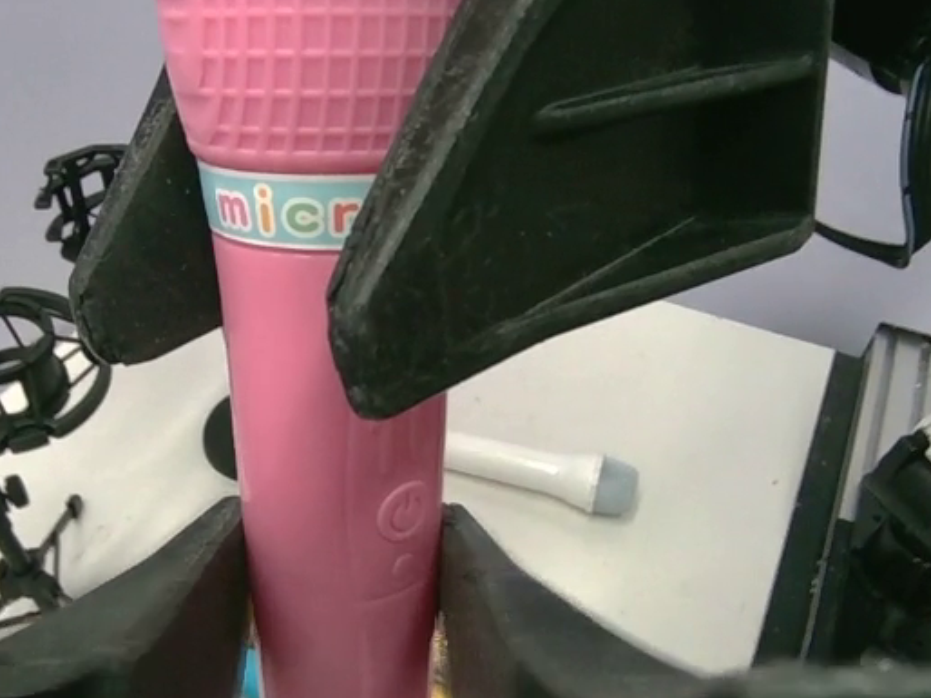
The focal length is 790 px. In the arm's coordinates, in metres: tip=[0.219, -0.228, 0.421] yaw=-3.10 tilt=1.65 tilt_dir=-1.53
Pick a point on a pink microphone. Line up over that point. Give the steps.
Pink microphone: pixel (297, 57)
Where the gripper would land: (343, 517)
Error right in the picture ≈ 0.000 m
Error up in the picture ≈ -0.005 m, after correcting for the viewing angle (in raw pixels, the point is above the landing spot)
Picture right, in the arm's axes = (cos(yaw), sin(yaw)) = (cos(-3.10), sin(-3.10)) = (-0.999, -0.042)
Picture up, in the arm's axes = (-sin(yaw), cos(yaw)) = (0.042, -0.999)
Move = error right × picture right + error up × picture up = 0.000 × (-0.999, -0.042) + (-0.005) × (0.042, -0.999) = (0.000, 0.005) m
New position = tip + move = (0.219, -0.228) + (0.000, 0.005) = (0.219, -0.223) m
Length of the move = √(0.000² + 0.005²) = 0.005 m
Lined up before moving (within 0.02 m)? 0.005 < 0.02, so yes
